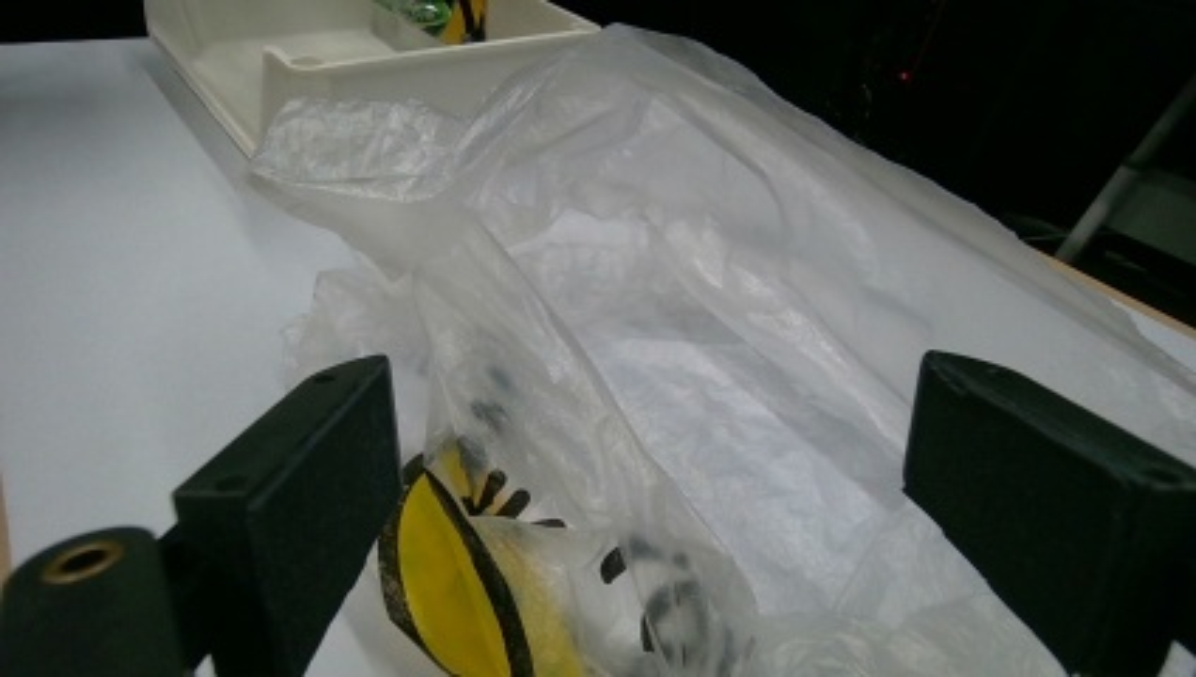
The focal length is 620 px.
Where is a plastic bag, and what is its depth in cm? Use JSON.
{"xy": [678, 277], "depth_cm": 27.1}
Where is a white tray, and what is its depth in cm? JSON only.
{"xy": [385, 60], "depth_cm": 30.7}
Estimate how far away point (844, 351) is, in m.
0.222
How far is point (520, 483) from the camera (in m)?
0.190
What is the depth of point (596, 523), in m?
0.168
